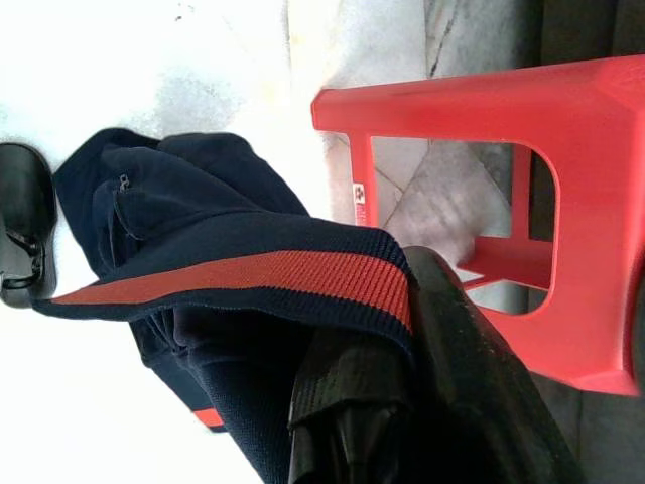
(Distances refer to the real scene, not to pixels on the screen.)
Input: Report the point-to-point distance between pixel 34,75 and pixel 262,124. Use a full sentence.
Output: The 3D distance between pixel 34,75 and pixel 262,124 comes to 11.1 inches.
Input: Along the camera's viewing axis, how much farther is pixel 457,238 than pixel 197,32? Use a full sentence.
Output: The range offset of pixel 457,238 beyond pixel 197,32 is 10.2 inches.
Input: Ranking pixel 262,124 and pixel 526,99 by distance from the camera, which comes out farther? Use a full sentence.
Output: Looking at pixel 262,124 and pixel 526,99, the one further back is pixel 262,124.
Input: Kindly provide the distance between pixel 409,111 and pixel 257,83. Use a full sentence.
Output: The distance from pixel 409,111 to pixel 257,83 is 10.2 inches.
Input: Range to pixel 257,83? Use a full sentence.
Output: Along the camera's viewing axis, pixel 257,83 is 23.4 inches out.
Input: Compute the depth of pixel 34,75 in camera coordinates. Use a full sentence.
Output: The image puts pixel 34,75 at a depth of 18.8 inches.
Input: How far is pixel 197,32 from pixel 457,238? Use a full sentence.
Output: A straight line from pixel 197,32 to pixel 457,238 would be 22.5 inches long.
